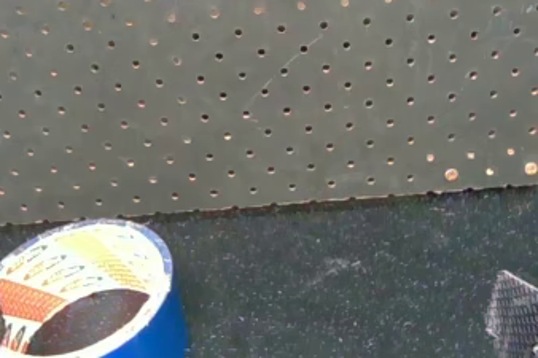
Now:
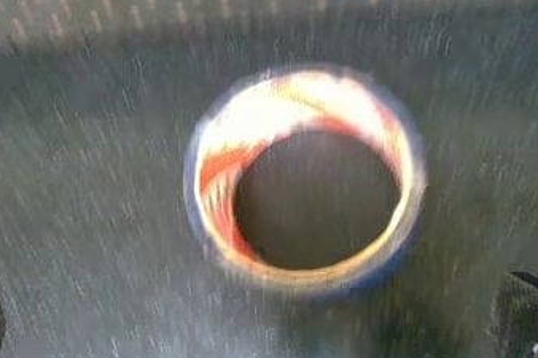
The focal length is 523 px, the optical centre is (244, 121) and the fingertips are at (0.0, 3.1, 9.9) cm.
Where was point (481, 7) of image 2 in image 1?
[252, 213]
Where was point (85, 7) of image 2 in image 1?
out of view
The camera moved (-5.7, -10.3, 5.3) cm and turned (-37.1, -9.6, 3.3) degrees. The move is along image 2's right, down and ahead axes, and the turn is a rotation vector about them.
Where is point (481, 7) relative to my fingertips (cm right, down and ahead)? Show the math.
Match in image 1: (252, 213)
Lens distortion: small
Without the rotation = (252, 213) rotated by (37.1, 9.6, -3.3) degrees = (345, -153)
Parallax in y = -153 - 7 = -160 px
Pixels from centre = -153 - 121 = -274 px
Depth = (focal length * move down - pixels from centre * move ahead) / parallax = (523 * (-10.3) - (-274) * 5.3) / (-160) = (-5386.9 - (-1452.2)) / (-160) = -3934.7 / (-160) = 24.6 cm
Right of the camera = (x - centre x) * depth / focal length = (481 - 244) * 24.6 / 523 = 11.1 cm
Down from the camera = (y - centre y) * depth / focal length = (7 - 121) * 24.6 / 523 = -5.4 cm
From the fingertips = (right, down, depth) - fingertips = (11.1, -5.4, 24.6) - (0.0, 3.1, 9.9) = (11.1, -8.5, 14.7) cm
Would the fingertips close on that exact spot? no
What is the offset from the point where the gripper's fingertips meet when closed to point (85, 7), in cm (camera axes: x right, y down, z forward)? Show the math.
Match in image 1: out of view, so can't triangulate
Depth ~ 29.2 cm
Right of the camera = (x - centre x) * depth / focal length = (85 - 244) * 29.2 / 523 = -8.9 cm
Down from the camera = (y - centre y) * depth / focal length = (7 - 121) * 29.2 / 523 = -6.4 cm
From the fingertips = (right, down, depth) - fingertips = (-8.9, -6.4, 29.2) - (0.0, 3.1, 9.9) = (-8.9, -9.5, 19.3) cm
Would the fingertips close on that exact spot? no
